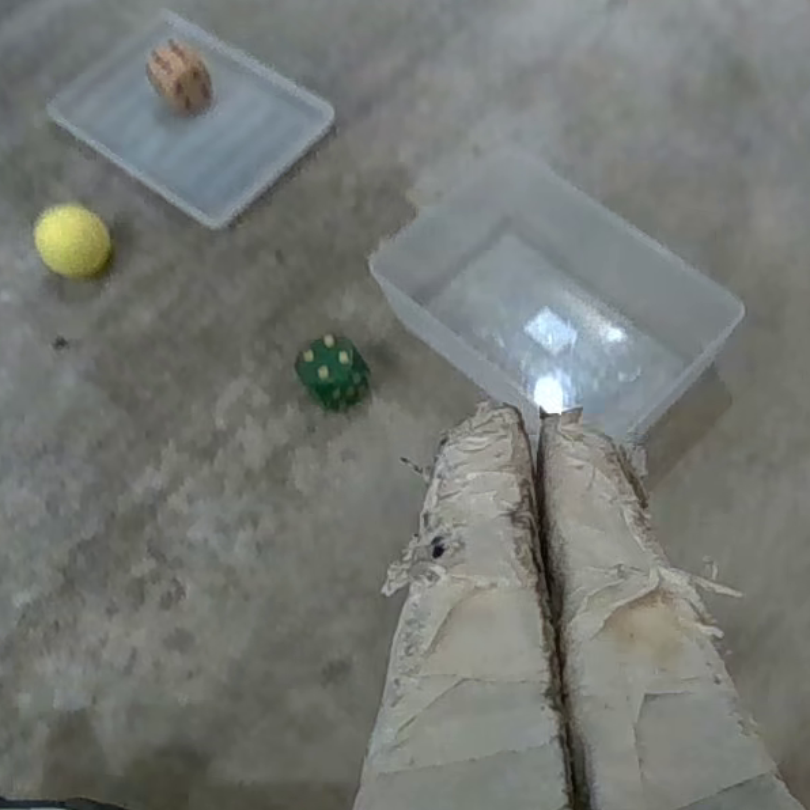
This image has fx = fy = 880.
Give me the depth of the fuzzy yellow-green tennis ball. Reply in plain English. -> It's 80.9 cm away.
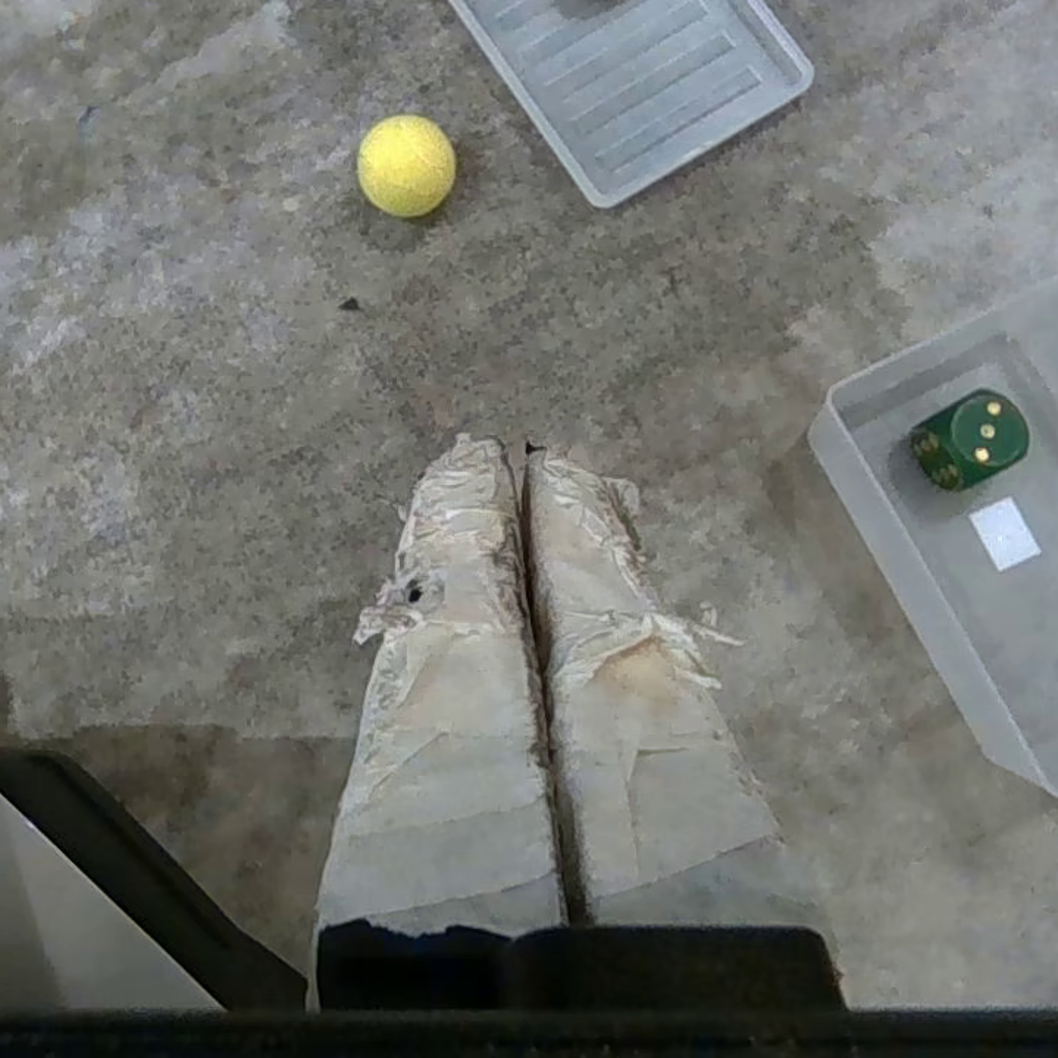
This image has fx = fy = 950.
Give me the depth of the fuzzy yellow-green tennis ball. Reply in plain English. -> It's 61.7 cm away.
